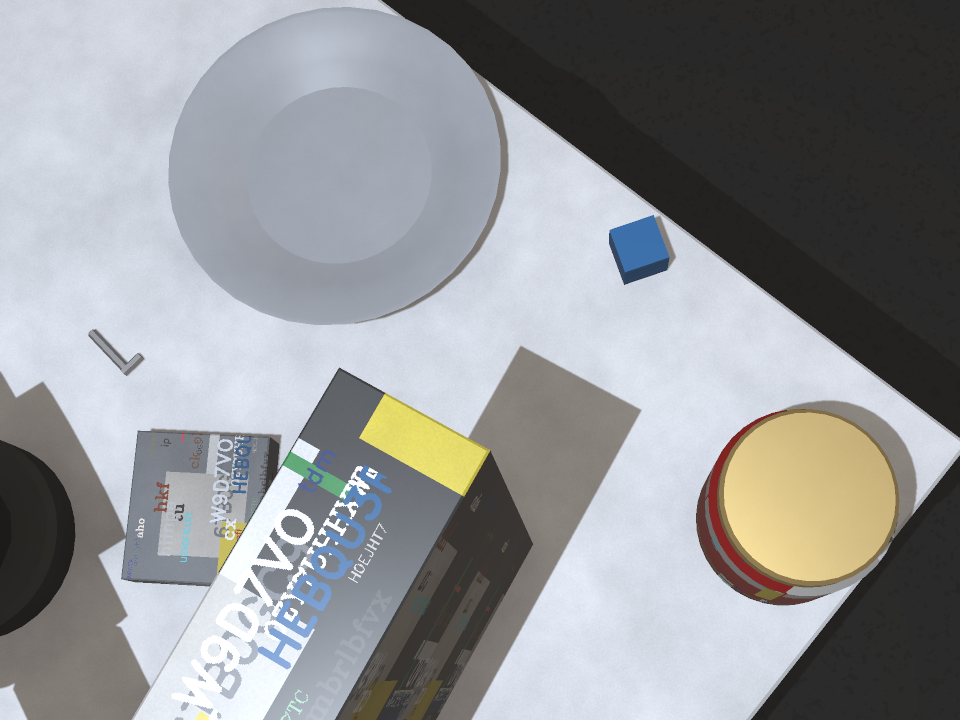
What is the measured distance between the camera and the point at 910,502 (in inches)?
29.49

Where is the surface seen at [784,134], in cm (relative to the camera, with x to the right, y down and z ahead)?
(35.6, -26.4, 167.5)

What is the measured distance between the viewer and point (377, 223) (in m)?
0.80

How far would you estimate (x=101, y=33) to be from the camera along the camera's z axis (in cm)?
84.5

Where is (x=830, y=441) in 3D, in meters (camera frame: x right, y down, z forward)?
(0.159, 0.037, 0.649)

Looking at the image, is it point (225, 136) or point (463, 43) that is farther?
point (463, 43)

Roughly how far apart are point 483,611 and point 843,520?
0.17 m

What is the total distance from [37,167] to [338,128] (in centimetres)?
17.7

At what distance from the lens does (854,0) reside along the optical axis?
1.71m

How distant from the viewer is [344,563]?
0.44 metres

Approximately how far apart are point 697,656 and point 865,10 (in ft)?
3.83

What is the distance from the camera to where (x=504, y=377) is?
30.73 inches

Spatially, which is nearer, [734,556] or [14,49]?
[734,556]

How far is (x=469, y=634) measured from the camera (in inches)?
26.84

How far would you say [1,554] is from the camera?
74.0 centimetres

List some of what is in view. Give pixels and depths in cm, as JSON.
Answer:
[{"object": "hex key", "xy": [114, 354], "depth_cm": 79.6}, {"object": "plate", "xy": [334, 166], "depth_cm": 81.1}]

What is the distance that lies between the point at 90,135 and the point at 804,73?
107.3 centimetres

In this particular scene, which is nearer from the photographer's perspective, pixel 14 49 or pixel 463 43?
pixel 14 49
